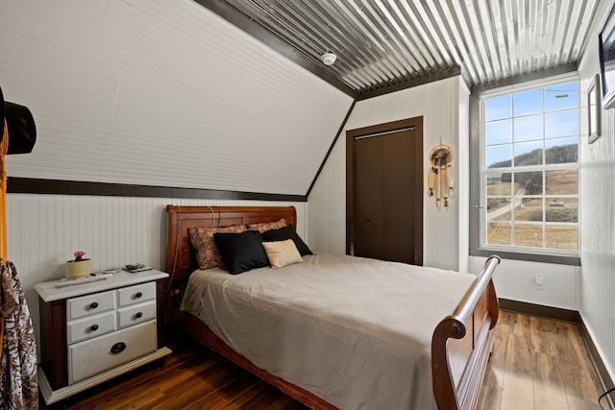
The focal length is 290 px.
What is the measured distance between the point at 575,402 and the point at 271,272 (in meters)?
2.21

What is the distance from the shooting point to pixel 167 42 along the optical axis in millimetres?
2025

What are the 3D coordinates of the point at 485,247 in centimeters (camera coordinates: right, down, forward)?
(213, 51, 352)

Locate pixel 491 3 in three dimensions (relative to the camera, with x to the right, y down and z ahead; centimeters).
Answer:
(133, -146, 213)

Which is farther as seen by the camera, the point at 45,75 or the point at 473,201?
the point at 473,201

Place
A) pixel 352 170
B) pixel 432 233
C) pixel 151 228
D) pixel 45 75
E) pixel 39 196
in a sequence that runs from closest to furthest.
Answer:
1. pixel 45 75
2. pixel 39 196
3. pixel 151 228
4. pixel 432 233
5. pixel 352 170

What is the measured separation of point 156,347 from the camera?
220cm

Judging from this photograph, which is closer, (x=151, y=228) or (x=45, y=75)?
(x=45, y=75)

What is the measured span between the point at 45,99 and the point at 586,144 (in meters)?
4.33

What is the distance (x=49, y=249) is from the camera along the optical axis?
83.6 inches

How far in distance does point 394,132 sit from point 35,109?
326cm

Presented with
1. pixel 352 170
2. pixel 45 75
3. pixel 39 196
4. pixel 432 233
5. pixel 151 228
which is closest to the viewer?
pixel 45 75

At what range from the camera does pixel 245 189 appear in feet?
11.6

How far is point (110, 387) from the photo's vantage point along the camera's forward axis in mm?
1985

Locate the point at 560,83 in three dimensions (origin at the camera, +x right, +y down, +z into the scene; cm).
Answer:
(270, -130, 314)

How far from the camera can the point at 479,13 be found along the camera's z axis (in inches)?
88.9

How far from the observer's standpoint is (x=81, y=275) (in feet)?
6.88

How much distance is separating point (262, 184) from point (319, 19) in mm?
1932

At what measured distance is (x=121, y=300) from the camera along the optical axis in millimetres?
2023

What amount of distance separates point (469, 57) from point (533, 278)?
2.45 meters

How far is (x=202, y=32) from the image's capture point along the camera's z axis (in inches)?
83.0

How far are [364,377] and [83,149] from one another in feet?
7.90
